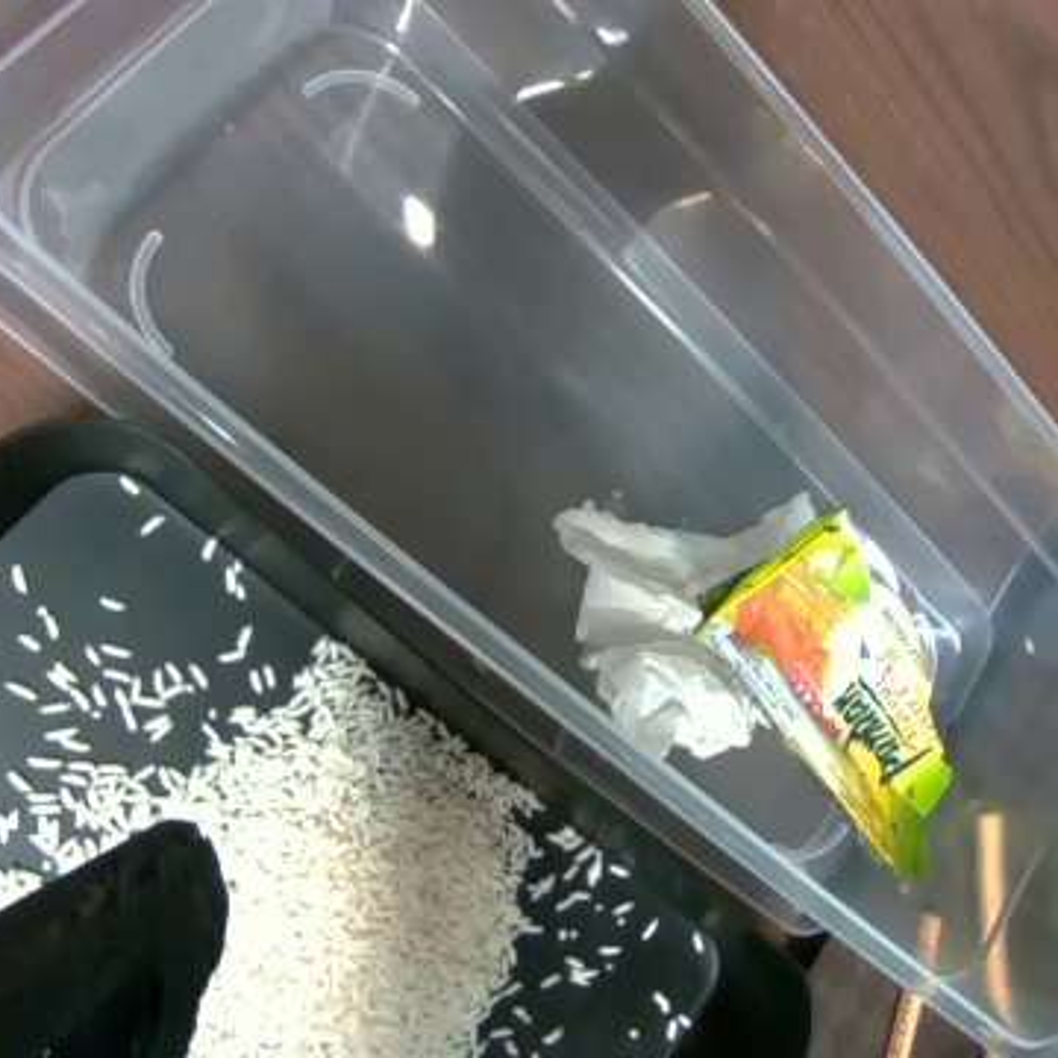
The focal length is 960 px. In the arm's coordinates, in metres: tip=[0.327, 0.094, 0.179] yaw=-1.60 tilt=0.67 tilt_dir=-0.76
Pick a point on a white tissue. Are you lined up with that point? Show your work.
White tissue: pixel (665, 686)
Spot straight below the gripper: (318, 665)
Gap right in the picture ≈ 0.085 m
Gap up in the picture ≈ -0.005 m
Picture right, in the arm's axes = (cos(yaw), sin(yaw)) = (cos(-1.60), sin(-1.60)) = (-0.029, -1.000)
Picture up, in the arm's axes = (-sin(yaw), cos(yaw)) = (1.000, -0.029)
Move = gap right × picture right + gap up × picture up = 0.085 × (-0.029, -1.000) + (-0.005) × (1.000, -0.029) = (-0.007, -0.085) m
Target = tip + move = (0.327, 0.094) + (-0.007, -0.085) = (0.320, 0.009) m
Distance to move = √((-0.007)² + (-0.085)²) = 0.085 m
Lined up (within 0.02 m)? 0.085 ≥ 0.02, so no
